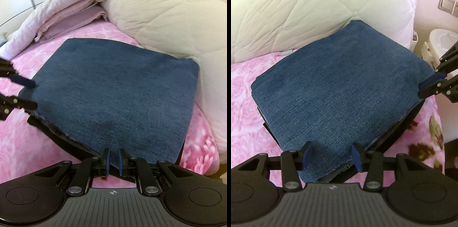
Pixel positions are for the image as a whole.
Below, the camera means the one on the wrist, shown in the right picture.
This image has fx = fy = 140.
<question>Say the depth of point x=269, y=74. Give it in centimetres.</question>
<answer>20.1 cm</answer>
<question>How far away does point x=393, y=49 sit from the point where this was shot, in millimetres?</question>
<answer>257 mm</answer>
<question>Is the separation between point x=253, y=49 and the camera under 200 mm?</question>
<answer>No</answer>
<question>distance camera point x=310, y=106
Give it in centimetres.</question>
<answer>18.1 cm</answer>
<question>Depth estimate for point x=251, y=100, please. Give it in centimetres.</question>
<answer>33.0 cm</answer>
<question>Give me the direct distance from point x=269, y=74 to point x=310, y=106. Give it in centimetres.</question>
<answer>9.9 cm</answer>
